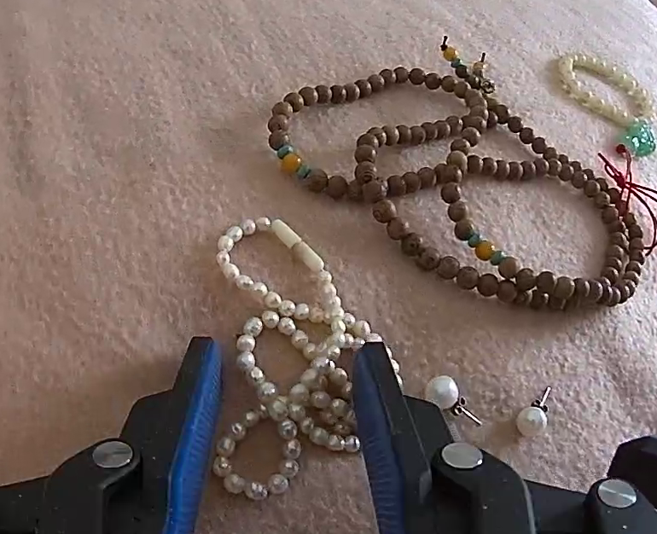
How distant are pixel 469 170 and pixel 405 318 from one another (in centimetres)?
6.3

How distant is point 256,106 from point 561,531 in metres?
0.15

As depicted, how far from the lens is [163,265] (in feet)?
0.44

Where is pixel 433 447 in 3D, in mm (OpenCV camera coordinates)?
(19, 32, 88)

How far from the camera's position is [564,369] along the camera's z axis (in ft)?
0.49

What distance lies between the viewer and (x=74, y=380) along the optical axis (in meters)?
0.11

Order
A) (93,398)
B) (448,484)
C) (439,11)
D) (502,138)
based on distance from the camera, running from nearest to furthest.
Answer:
(448,484), (93,398), (502,138), (439,11)

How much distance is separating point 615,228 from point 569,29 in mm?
162

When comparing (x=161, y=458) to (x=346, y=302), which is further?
(x=346, y=302)

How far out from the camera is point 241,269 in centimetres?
13.9

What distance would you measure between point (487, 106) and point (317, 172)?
0.09m

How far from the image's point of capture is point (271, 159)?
0.16 m

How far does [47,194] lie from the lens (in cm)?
13.5

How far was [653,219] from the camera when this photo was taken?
196mm

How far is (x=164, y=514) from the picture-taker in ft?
0.23

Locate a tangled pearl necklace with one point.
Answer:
(295, 359)

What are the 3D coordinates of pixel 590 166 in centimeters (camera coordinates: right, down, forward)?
(11.4, -4.1, 20.4)

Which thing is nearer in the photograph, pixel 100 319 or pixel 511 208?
pixel 100 319
